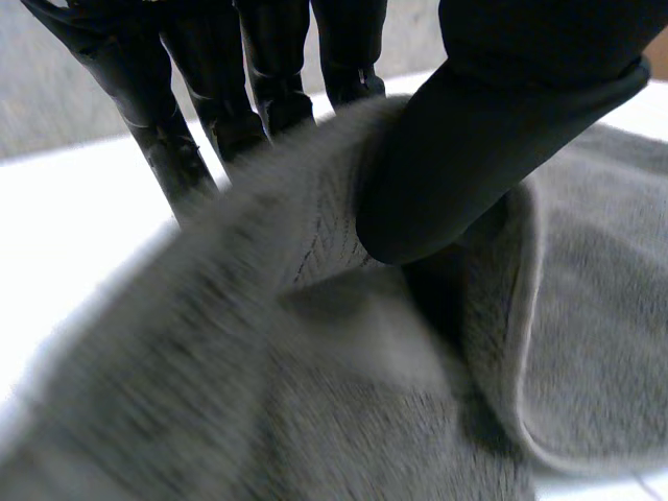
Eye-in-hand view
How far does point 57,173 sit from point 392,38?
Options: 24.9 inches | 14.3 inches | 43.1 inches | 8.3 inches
24.9 inches
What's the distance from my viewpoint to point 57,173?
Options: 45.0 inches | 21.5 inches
21.5 inches
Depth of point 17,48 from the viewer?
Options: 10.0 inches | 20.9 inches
20.9 inches
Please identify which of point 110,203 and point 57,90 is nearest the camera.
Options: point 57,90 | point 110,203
point 110,203
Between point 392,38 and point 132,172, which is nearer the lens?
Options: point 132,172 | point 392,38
point 132,172
